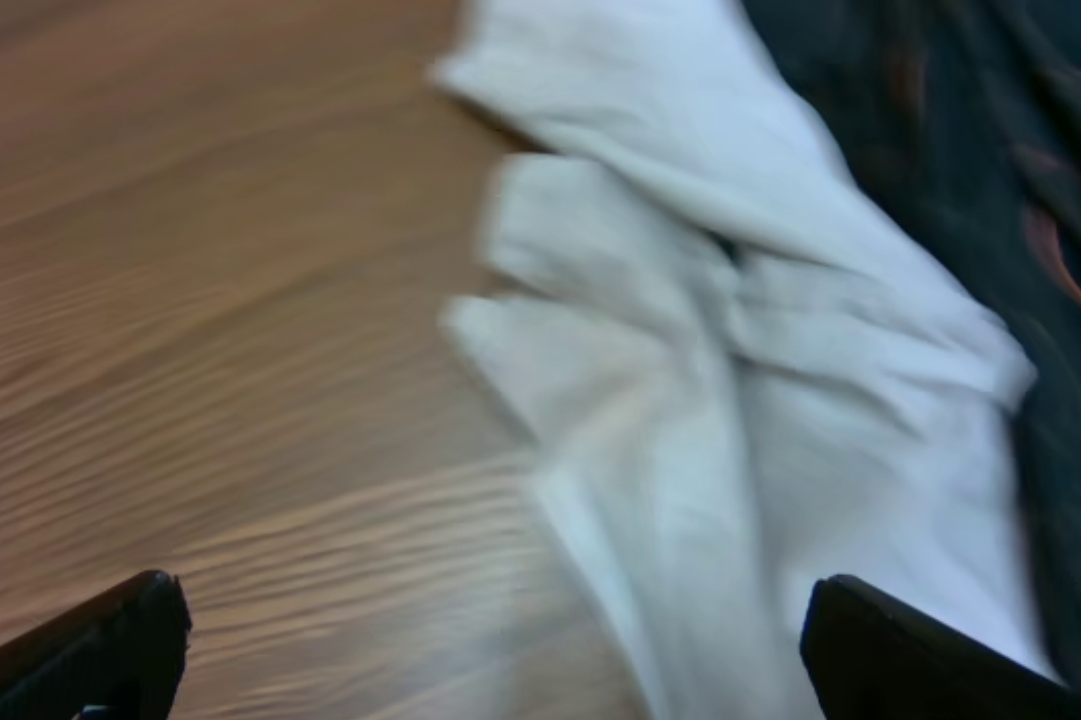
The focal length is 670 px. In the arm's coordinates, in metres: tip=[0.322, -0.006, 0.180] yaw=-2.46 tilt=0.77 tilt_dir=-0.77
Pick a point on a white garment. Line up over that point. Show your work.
White garment: pixel (727, 388)
Going straight down, the gripper lands at: (549, 602)
Error right in the picture ≈ 0.073 m
Error up in the picture ≈ 0.081 m
Picture right, in the arm's axes = (cos(yaw), sin(yaw)) = (cos(-2.46), sin(-2.46)) = (-0.777, -0.630)
Picture up, in the arm's axes = (-sin(yaw), cos(yaw)) = (0.630, -0.777)
Move = error right × picture right + error up × picture up = 0.073 × (-0.777, -0.630) + 0.081 × (0.630, -0.777) = (-0.006, -0.109) m
Goal = tip + move = (0.322, -0.006) + (-0.006, -0.109) = (0.316, -0.115) m
Length of the move = √((-0.006)² + (-0.109)²) = 0.109 m
Lined up before moving (within 0.02 m)? 0.109 ≥ 0.02, so no
